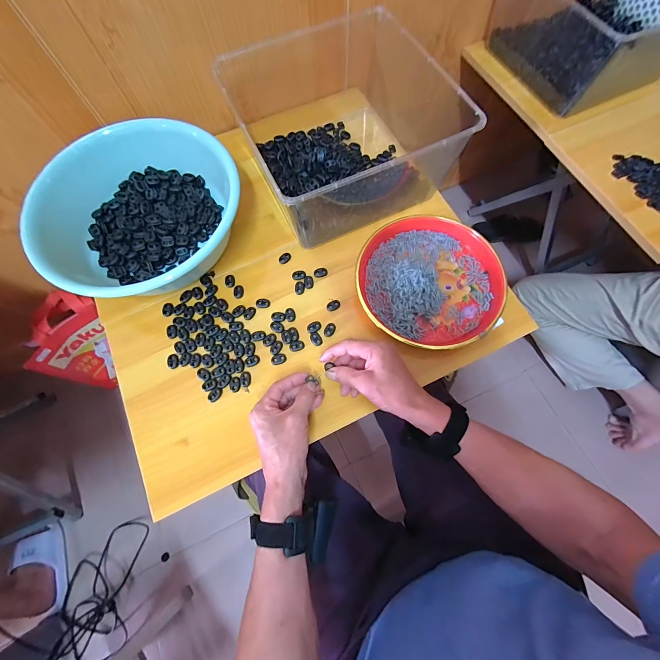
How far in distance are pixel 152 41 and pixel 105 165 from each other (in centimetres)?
18.4

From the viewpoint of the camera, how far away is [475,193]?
1.015 meters

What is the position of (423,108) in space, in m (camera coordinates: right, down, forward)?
(0.204, -0.481, 0.675)

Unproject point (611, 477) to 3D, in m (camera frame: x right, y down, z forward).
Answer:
(0.706, 0.369, 0.781)

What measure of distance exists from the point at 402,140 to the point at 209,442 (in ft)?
2.416

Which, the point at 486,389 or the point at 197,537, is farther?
the point at 486,389

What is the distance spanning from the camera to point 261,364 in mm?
453

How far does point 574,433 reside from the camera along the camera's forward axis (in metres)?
0.821

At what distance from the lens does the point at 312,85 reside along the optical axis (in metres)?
0.581

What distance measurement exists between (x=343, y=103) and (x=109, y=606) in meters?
1.159

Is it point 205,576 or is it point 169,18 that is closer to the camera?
point 169,18

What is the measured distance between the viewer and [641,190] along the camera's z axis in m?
0.517

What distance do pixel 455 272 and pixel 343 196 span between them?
8.65 inches

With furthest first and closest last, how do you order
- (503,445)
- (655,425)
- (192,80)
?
1. (655,425)
2. (192,80)
3. (503,445)

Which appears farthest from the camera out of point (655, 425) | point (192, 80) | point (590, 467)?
point (590, 467)

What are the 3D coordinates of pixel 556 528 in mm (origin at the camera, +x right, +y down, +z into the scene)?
(229, 202, 316)

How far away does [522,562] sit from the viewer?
0.363 meters

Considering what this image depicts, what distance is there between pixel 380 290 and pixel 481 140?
0.738 m

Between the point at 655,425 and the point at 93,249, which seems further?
the point at 655,425

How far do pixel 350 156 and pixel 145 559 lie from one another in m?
1.005

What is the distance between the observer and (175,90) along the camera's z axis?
493 millimetres

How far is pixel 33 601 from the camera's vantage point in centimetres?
68.0

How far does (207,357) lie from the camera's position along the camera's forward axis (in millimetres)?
455
